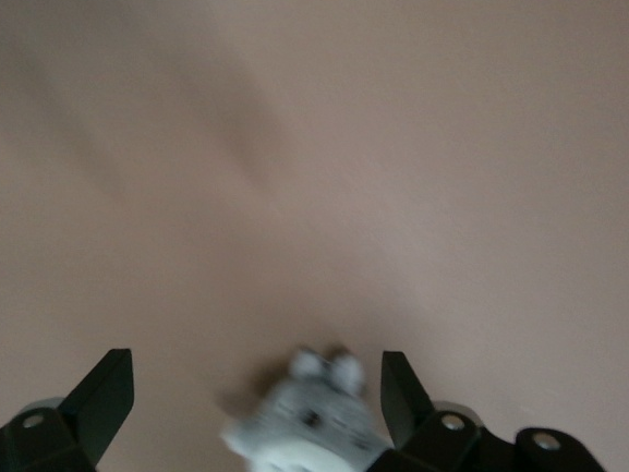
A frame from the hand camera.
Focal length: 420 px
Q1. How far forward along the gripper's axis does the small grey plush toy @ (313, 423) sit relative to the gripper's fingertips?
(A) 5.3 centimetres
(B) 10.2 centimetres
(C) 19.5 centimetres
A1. B

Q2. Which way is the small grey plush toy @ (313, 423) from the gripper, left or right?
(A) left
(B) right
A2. B

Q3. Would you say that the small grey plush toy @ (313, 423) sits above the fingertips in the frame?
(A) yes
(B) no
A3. B

